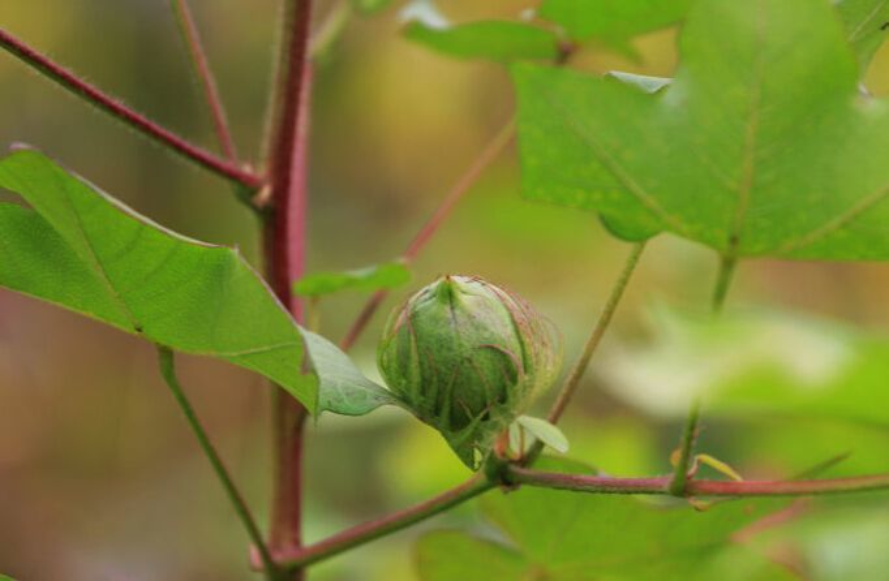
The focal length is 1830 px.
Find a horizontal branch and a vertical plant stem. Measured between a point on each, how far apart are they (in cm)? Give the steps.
Horizontal branch: pixel (379, 526), depth ≈ 33.6 cm
Vertical plant stem: pixel (596, 335), depth ≈ 32.8 cm
Gap across the image ≈ 5.3 cm
Depth gap = 33.6 − 32.8 = 0.8 cm
Total distance = √(gap across the image² + depth gap²) = √(5.3² + 0.8²) = 5.4 cm
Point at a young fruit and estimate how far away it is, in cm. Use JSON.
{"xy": [467, 360], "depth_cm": 31.1}
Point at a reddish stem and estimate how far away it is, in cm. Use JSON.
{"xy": [434, 224], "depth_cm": 41.2}
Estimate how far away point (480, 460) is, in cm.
32.2
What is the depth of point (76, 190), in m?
0.294
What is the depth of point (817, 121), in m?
0.295
